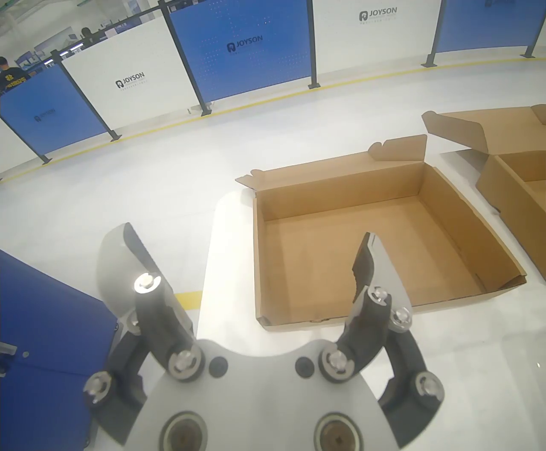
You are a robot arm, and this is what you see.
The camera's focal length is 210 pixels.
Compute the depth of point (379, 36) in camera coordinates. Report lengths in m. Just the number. 2.194
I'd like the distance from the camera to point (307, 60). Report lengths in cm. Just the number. 240.1
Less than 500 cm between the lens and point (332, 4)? Yes.
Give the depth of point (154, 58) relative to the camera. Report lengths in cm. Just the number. 229.0
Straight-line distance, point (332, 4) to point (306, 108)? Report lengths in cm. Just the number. 106.9
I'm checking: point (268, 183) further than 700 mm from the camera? No.
